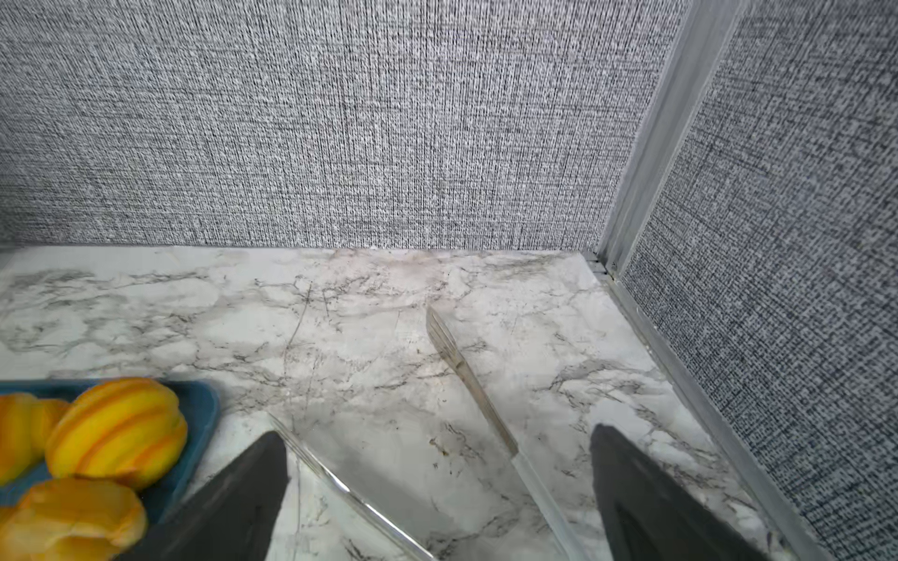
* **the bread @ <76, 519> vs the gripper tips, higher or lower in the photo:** lower
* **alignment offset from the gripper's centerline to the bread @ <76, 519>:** 19.6 cm to the left, 10.0 cm down
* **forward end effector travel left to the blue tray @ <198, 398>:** 13.6 cm
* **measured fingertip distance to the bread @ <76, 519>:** 22.3 cm
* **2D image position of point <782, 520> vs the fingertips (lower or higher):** lower
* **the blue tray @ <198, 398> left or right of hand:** left
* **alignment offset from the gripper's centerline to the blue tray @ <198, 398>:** 21.2 cm to the left, 12.8 cm down
